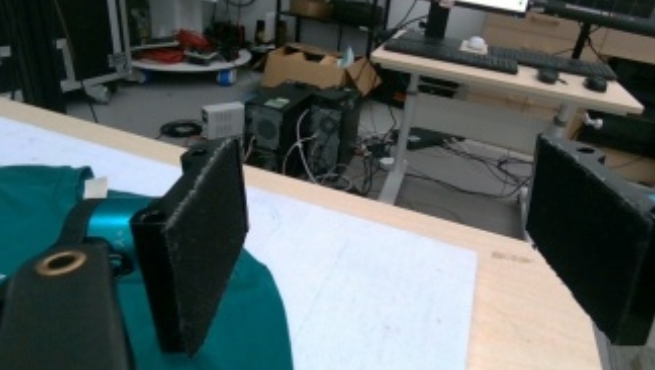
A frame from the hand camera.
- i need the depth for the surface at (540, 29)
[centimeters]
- 239 centimeters
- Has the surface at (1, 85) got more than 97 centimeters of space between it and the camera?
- Yes
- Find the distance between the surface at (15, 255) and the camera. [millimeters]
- 368 millimeters
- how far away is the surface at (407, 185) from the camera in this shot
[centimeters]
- 199 centimeters
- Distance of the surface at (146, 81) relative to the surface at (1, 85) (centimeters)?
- 102 centimeters
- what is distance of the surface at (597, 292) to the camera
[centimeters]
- 8 centimeters
